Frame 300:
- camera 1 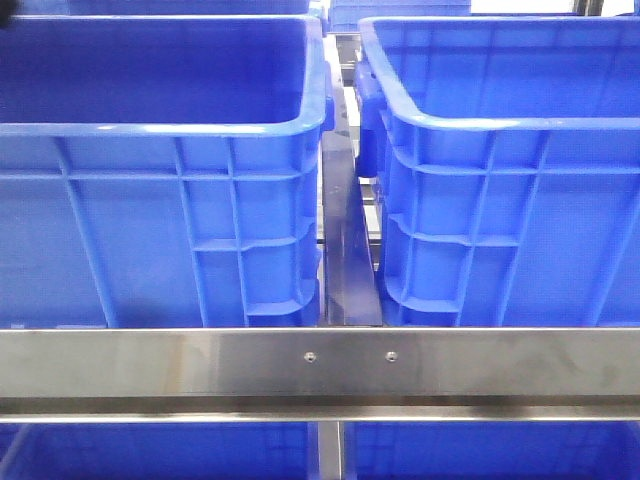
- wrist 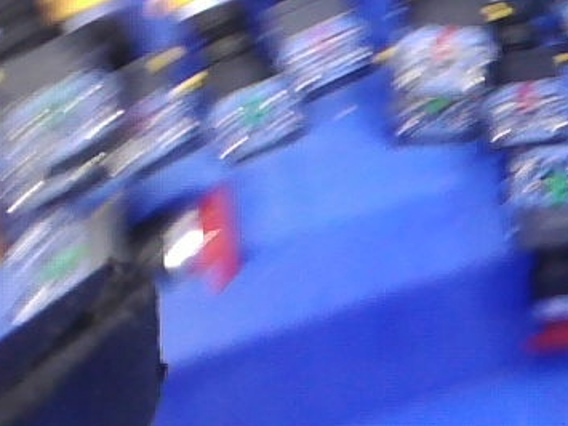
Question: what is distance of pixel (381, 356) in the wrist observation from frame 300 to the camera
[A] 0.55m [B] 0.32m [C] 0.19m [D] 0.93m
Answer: B

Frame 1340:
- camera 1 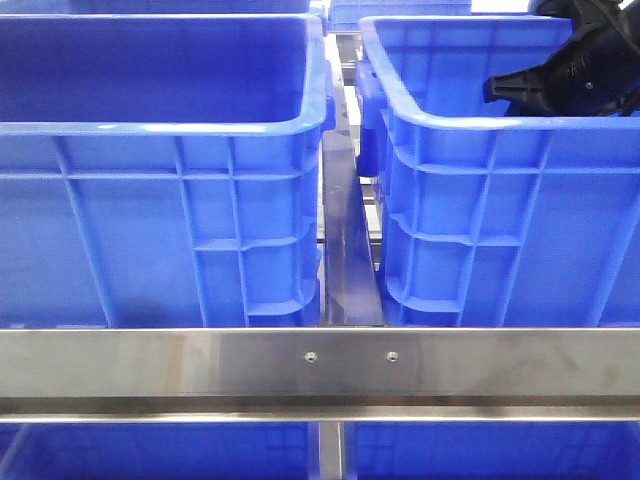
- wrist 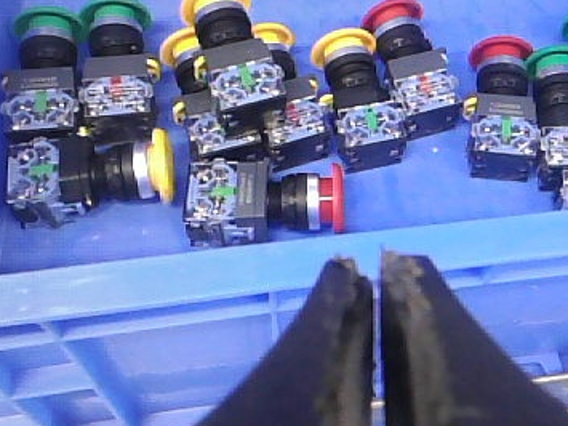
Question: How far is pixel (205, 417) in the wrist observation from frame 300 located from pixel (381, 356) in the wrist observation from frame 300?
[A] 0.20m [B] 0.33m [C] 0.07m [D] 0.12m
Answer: C

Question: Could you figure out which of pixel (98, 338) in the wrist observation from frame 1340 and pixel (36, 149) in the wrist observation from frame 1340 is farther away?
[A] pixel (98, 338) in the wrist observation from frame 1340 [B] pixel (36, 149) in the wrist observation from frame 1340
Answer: B

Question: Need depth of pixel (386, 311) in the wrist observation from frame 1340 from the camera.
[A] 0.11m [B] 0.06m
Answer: A

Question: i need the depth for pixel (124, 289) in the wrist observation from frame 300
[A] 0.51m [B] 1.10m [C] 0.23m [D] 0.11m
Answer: D

